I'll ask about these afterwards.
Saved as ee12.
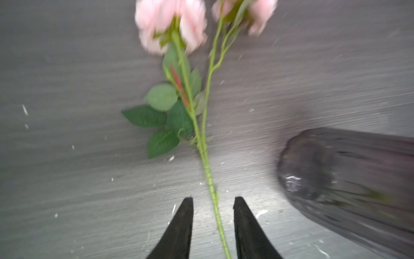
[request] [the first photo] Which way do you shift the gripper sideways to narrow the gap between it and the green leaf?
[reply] Left
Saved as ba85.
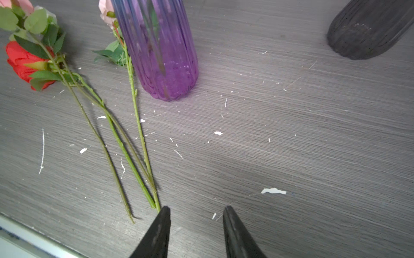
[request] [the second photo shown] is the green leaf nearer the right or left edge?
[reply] Left
